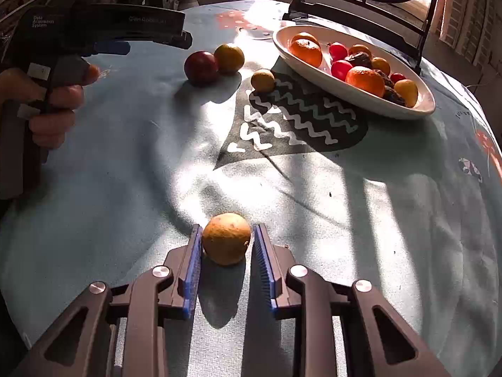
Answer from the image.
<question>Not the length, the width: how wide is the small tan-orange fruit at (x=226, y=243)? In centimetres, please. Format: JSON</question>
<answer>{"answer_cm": 2.5}</answer>
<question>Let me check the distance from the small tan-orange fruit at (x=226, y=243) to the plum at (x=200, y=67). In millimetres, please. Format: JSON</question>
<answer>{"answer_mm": 185}</answer>
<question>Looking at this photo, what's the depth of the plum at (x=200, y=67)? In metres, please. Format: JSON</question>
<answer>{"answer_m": 0.210}</answer>
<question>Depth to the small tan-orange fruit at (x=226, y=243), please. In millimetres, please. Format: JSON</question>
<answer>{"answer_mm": 105}</answer>
